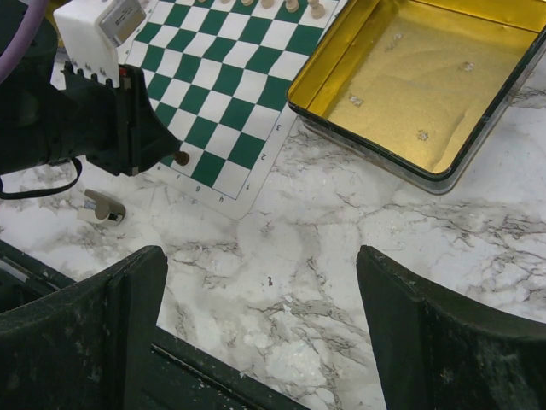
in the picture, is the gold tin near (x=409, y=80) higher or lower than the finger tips In the picture, the gold tin near (x=409, y=80) appears higher than the finger tips.
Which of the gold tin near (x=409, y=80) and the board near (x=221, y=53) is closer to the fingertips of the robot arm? Should be the gold tin.
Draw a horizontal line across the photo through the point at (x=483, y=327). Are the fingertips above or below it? In the photo, the fingertips are above the point at (x=483, y=327).
